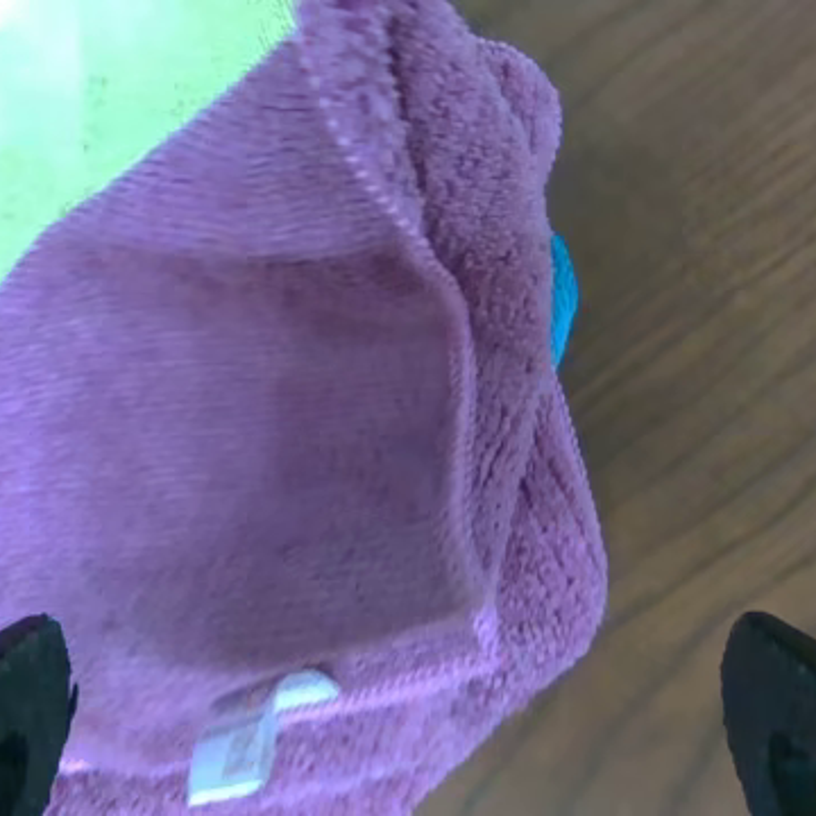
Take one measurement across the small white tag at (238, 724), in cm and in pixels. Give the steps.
Real size ≈ 1.5 cm
Edge pixels: (214, 705), (273, 752)
Size in pixels = √((273 − 214)² + (752 − 705)²) = 75 px
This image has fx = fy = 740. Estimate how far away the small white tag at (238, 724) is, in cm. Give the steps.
Distance from the camera = focal length × real size / size in pixels = 740 × 1.5 / 75 = 14.8 cm
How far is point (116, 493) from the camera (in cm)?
15.0
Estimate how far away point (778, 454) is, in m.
0.181
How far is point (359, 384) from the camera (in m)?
0.142
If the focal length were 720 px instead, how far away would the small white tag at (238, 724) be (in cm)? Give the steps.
Distance from the camera = focal length × real size / size in pixels = 720 × 1.5 / 75 = 14.4 cm
